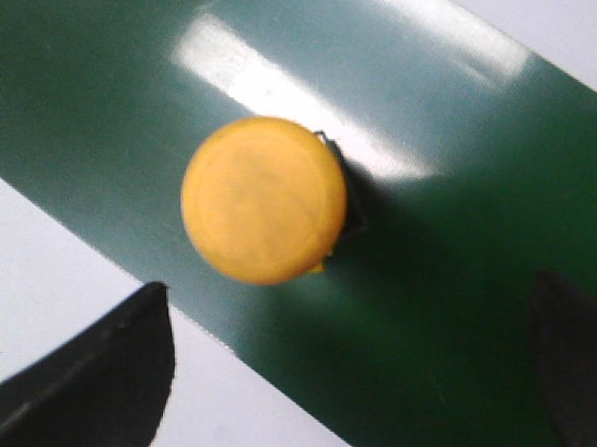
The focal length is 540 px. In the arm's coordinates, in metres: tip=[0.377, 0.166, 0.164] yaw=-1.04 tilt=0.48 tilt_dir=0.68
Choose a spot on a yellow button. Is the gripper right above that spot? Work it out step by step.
Yellow button: pixel (264, 184)
Going straight down, the gripper lands at: (374, 286)
Offset right in the picture ≈ -0.019 m
Offset up in the picture ≈ 0.029 m
Picture right, in the arm's axes = (cos(yaw), sin(yaw)) = (cos(-1.04), sin(-1.04)) = (0.506, -0.862)
Picture up, in the arm's axes = (-sin(yaw), cos(yaw)) = (0.862, 0.506)
Move = offset right · picture right + offset up · picture up = -0.019 · (0.506, -0.862) + 0.029 · (0.862, 0.506) = (0.015, 0.031) m
New position = tip + move = (0.377, 0.166) + (0.015, 0.031) = (0.392, 0.197) m
Length of the move = √(0.015² + 0.031²) = 0.034 m
Lined up (within 0.02 m)? 0.034 ≥ 0.02, so no
